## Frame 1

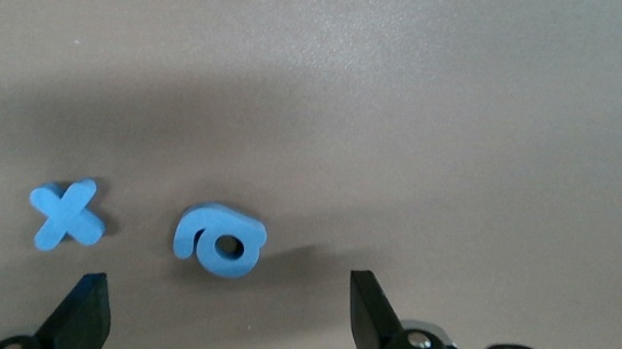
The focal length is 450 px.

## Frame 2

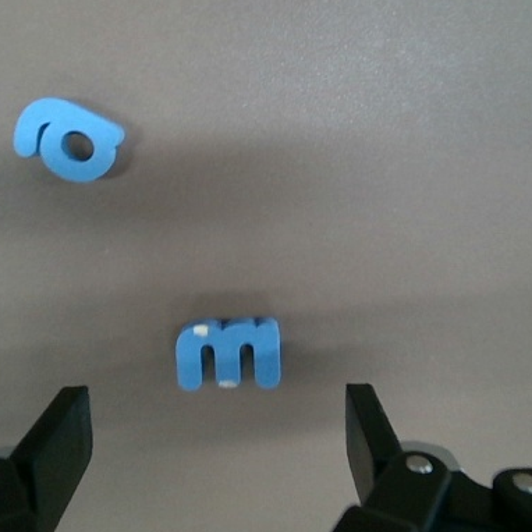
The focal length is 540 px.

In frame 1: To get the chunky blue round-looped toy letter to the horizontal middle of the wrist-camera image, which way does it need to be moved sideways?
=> Right.
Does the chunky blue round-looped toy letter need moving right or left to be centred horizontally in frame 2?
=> Right.
